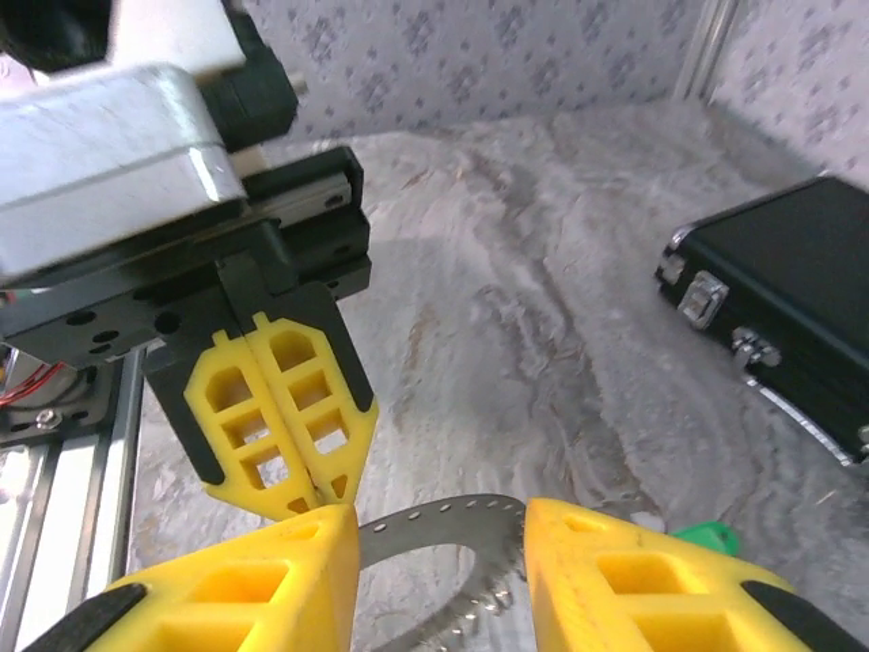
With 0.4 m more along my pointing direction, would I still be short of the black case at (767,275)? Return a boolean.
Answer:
false
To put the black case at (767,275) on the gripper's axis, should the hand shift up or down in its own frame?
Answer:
down
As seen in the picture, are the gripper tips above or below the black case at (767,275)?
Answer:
below
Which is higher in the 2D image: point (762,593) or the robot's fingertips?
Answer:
the robot's fingertips
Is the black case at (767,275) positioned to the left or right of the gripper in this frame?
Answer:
right
